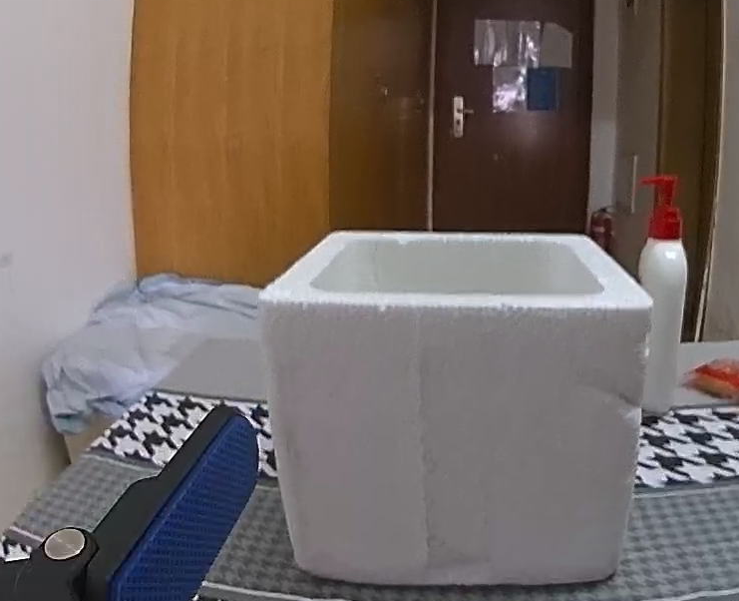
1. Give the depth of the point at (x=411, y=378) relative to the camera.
Depth: 11 in.
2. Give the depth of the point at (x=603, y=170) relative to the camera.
Depth: 146 in.
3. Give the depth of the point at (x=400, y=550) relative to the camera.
Depth: 12 in.
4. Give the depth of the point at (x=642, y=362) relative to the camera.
Depth: 10 in.
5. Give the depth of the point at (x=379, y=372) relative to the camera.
Depth: 11 in.
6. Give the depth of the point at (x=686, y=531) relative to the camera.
Depth: 13 in.
